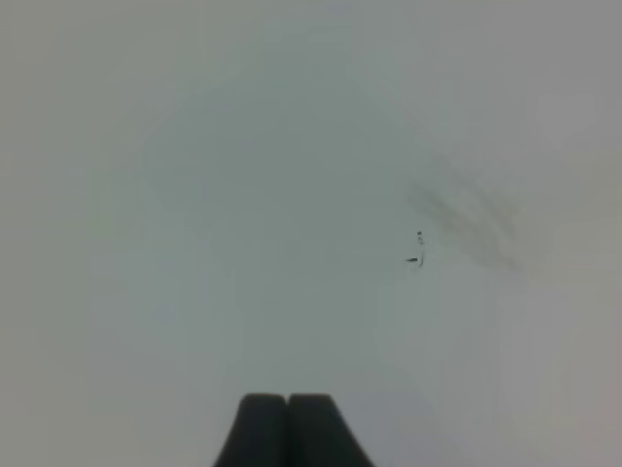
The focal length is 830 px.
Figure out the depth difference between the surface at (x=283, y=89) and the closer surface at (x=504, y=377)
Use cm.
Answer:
9.4 cm
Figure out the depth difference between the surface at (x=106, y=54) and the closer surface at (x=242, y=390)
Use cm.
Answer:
11.2 cm
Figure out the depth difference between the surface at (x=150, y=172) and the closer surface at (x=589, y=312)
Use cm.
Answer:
5.8 cm
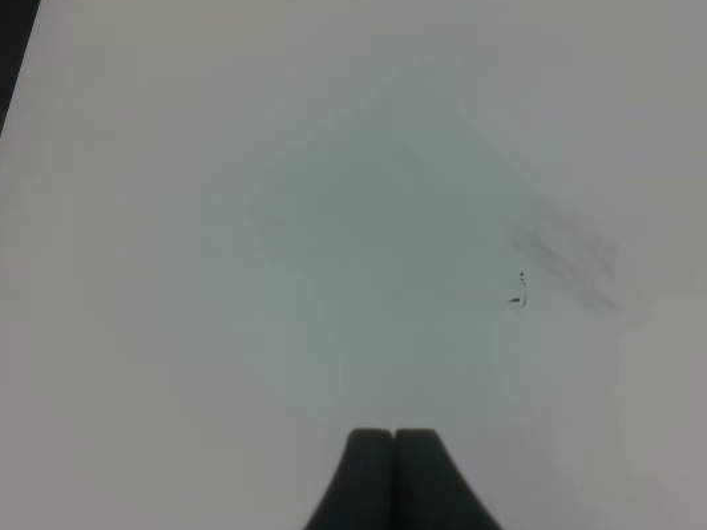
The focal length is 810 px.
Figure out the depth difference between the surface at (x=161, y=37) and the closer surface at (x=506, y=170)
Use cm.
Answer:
9.4 cm
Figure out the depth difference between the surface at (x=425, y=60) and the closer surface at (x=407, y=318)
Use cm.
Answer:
9.2 cm
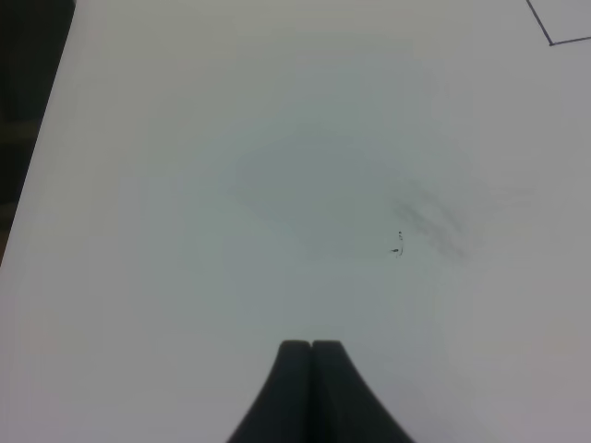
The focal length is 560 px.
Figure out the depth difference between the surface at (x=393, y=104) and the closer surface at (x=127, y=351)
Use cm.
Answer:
9.2 cm
